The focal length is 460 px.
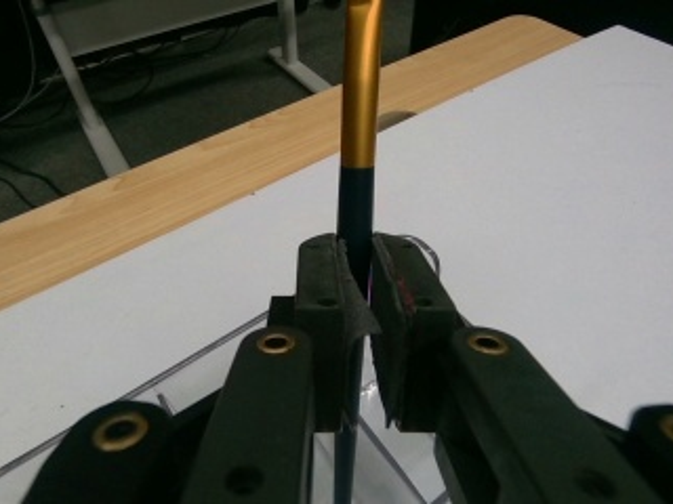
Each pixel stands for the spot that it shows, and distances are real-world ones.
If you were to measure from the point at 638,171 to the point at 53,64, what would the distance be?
183.3 cm

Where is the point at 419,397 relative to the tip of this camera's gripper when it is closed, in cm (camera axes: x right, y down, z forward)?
(1.2, 1.8, -3.3)

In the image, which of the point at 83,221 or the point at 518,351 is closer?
the point at 518,351

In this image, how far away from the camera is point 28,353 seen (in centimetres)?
22.5

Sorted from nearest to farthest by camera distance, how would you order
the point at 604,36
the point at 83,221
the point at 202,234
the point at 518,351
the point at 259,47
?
1. the point at 518,351
2. the point at 202,234
3. the point at 83,221
4. the point at 604,36
5. the point at 259,47

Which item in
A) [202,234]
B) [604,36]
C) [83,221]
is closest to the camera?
[202,234]

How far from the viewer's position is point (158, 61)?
5.919ft

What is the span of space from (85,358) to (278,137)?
0.739 ft

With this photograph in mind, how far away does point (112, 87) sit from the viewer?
1.688m

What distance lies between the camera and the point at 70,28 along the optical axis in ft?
4.230

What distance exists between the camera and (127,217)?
0.315m

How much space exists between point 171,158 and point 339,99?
157 mm

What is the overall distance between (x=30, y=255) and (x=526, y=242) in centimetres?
31.7

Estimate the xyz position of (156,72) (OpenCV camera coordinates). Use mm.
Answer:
(-711, -710, 1756)

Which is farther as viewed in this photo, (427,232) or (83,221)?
(83,221)

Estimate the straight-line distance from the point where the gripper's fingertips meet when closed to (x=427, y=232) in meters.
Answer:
0.177

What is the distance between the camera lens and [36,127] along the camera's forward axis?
1.535 metres

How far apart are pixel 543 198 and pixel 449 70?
0.637 feet

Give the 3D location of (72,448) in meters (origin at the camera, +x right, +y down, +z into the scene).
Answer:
(-0.032, 0.024, 0.054)

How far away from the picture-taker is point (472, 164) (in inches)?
12.75

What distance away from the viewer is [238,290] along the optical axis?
0.252 meters

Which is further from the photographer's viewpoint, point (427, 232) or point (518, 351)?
point (427, 232)

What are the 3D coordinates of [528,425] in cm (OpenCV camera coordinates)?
(2.3, 2.1, 5.7)

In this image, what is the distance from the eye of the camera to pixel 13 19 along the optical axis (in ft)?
4.525

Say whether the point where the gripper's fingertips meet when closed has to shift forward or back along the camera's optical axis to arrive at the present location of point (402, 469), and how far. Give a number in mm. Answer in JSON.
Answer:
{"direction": "forward", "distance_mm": 79}

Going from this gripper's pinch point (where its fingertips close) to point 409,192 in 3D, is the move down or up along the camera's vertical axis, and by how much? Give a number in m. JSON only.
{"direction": "up", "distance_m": 0.047}

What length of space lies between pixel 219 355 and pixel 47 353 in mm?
90
